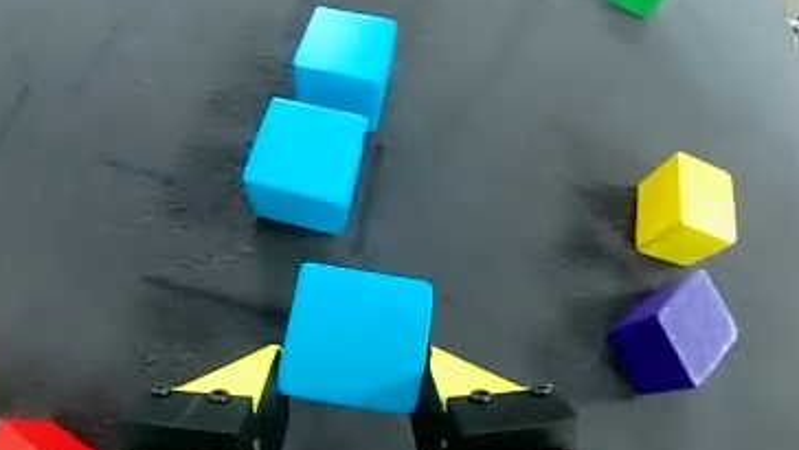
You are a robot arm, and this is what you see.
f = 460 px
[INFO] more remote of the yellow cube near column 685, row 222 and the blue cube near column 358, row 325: The yellow cube
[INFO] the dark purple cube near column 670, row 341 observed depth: 11.0 cm
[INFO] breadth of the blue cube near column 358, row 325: 3.1 cm
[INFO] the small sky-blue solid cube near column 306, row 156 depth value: 13.3 cm
